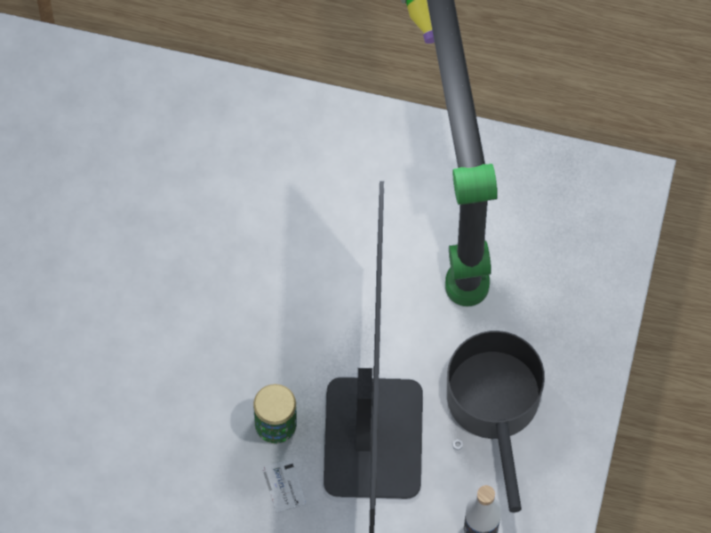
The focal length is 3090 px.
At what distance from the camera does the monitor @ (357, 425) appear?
17.3 feet

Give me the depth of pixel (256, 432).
17.7 feet

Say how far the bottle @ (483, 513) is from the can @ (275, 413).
1.3 feet

